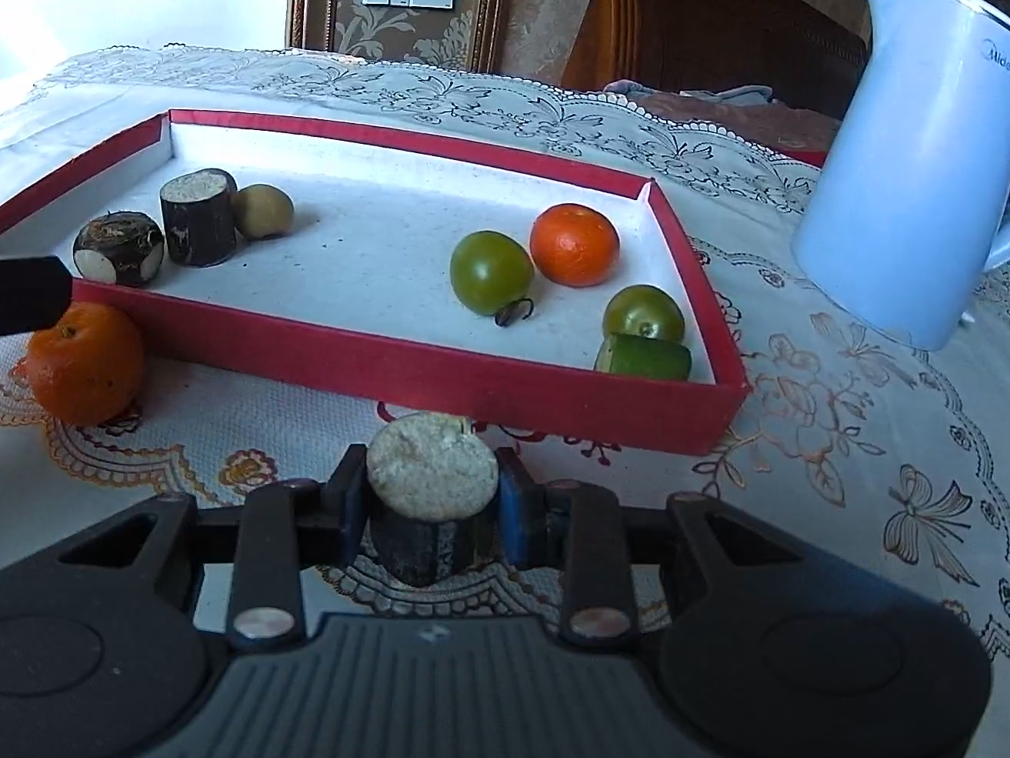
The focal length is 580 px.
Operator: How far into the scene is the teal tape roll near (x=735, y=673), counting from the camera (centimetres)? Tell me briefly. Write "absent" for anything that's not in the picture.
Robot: absent
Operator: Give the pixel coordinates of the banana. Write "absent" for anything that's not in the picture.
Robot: absent
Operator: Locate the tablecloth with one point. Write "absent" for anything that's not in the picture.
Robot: (x=835, y=447)
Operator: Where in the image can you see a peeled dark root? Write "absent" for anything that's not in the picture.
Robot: (x=119, y=249)
